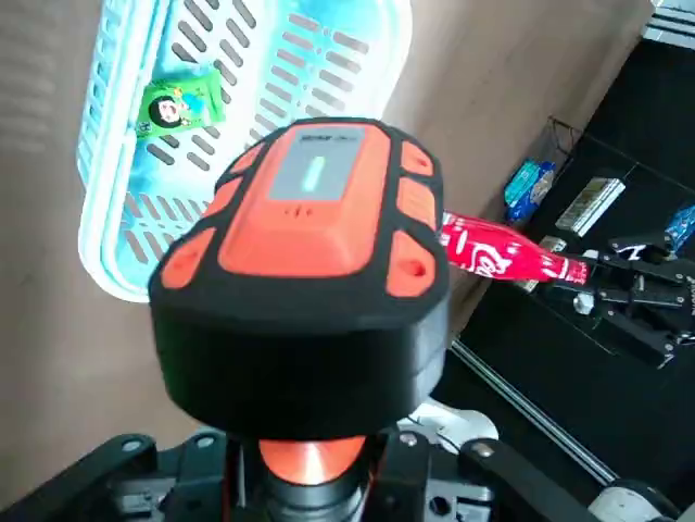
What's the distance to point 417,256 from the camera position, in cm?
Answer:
Around 8.2 centimeters
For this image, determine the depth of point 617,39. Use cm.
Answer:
Around 104.7 centimeters
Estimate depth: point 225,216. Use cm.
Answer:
Around 9.3 centimeters
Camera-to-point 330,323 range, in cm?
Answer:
Around 6.9 centimeters
